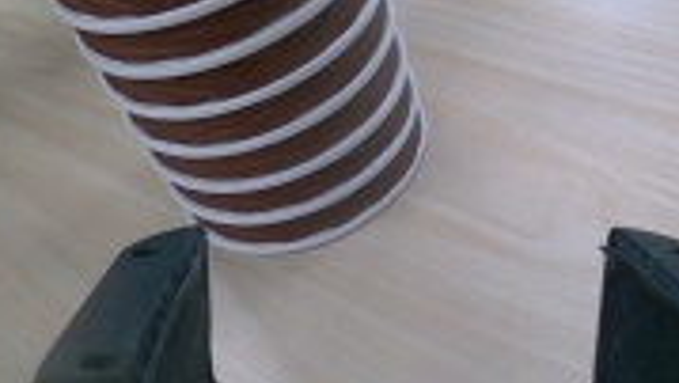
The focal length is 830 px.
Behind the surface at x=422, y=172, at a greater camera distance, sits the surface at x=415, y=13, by 6.2 cm.
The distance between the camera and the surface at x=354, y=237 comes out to 25.2 cm.
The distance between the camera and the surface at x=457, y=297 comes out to 22.5 cm.
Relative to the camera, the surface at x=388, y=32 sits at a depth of 23.9 cm.
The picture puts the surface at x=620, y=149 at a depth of 24.5 cm.
